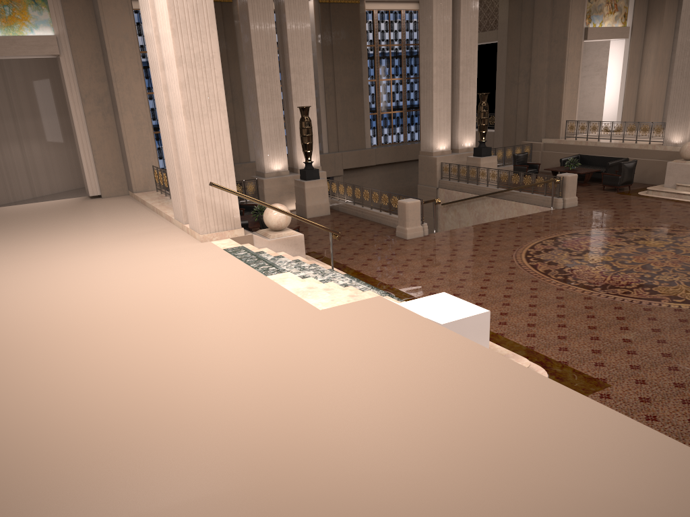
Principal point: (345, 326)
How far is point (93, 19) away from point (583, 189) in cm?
1365

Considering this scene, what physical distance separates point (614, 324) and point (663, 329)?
23.0 inches

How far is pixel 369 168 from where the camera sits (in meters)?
26.1

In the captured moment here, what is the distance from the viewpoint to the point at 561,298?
9099 millimetres

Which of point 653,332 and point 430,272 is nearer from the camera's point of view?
point 653,332

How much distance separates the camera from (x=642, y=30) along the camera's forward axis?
71.7 feet

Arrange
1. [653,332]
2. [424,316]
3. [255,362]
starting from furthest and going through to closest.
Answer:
[653,332] → [424,316] → [255,362]

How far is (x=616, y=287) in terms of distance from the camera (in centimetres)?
943

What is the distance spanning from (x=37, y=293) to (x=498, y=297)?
6.58 m

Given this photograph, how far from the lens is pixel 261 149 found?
53.9ft

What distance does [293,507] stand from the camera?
11.2 ft

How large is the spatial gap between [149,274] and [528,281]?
6.03 m

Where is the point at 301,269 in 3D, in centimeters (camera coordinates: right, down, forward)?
(-65, -85, 886)

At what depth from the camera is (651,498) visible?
10.9 ft

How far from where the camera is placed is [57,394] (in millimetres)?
4925

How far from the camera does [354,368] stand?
505cm

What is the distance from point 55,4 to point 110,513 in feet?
44.7

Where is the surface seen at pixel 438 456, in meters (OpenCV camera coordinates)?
(0.60, 0.83, 3.81)

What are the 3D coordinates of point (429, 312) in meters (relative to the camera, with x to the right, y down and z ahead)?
(0.94, -0.16, 6.62)

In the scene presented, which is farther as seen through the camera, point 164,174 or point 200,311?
point 164,174

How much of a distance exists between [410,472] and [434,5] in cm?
1745

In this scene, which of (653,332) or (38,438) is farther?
(653,332)

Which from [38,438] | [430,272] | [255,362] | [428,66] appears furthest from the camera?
[428,66]
